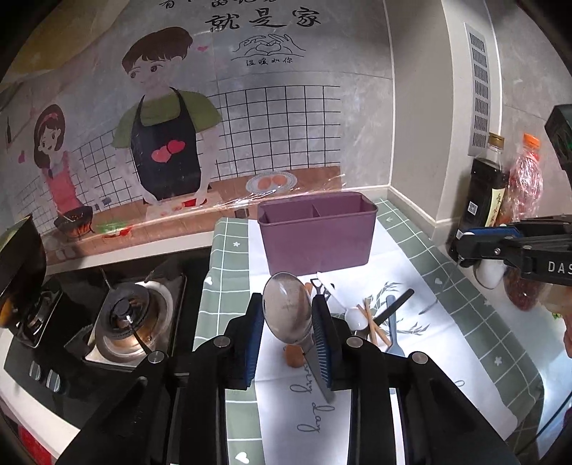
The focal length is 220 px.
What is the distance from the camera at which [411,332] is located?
25.8cm

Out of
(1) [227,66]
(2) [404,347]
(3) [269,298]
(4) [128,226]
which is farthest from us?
(4) [128,226]

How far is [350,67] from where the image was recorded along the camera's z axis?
1.176ft

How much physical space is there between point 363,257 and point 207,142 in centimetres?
39.2

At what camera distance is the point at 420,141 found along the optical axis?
0.377 metres

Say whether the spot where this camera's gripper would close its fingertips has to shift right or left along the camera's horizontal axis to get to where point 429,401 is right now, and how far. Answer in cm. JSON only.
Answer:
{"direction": "right", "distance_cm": 4.2}

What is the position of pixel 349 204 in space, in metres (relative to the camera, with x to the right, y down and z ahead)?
(0.116, -0.069, 0.394)

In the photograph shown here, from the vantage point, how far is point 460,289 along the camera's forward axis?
0.289 meters

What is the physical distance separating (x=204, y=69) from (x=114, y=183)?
1.141 feet

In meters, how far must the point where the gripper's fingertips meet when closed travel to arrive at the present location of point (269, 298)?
0.021

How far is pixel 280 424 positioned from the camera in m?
0.181

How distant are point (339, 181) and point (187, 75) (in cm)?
43.1

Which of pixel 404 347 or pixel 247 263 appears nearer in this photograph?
pixel 404 347

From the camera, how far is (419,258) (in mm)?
369

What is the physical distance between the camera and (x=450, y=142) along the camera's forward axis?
11.33 inches

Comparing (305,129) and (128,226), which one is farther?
(128,226)

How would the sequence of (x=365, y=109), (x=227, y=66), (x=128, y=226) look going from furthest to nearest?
1. (x=128, y=226)
2. (x=365, y=109)
3. (x=227, y=66)

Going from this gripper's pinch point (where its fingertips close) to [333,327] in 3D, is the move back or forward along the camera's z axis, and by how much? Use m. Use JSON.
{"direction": "back", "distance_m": 0.045}

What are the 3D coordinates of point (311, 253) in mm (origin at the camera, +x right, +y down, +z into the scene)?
(39, 18, 351)

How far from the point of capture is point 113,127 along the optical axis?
336mm

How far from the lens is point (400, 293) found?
1.050 feet

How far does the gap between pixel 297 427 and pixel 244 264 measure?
0.958ft

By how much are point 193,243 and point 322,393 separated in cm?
41.3

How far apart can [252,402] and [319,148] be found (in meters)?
0.489

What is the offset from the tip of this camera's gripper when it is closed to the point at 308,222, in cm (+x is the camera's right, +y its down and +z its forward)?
(3.1, -6.3, 18.8)

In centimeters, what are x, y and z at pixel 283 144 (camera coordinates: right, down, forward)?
(-0.8, -21.3, 44.8)

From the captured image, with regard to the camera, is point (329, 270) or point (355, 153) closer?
point (329, 270)
